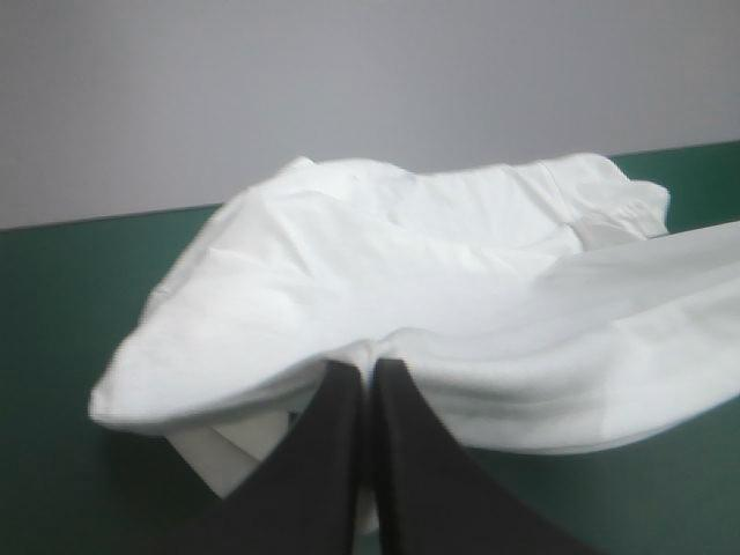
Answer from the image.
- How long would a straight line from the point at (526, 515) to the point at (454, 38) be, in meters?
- Approx. 0.649 m
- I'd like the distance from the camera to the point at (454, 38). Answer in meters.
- Approx. 0.650 m
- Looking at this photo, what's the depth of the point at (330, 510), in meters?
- Approx. 0.067 m
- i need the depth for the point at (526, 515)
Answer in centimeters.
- Approx. 6.6 cm
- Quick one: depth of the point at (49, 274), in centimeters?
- Approx. 43.5 cm
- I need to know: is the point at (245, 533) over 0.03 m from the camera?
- Yes
